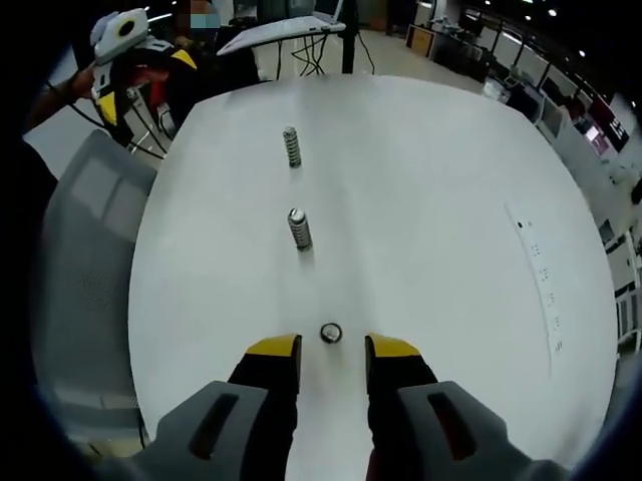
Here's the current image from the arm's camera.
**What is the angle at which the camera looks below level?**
64°

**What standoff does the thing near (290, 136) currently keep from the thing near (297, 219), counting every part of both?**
10.7 cm

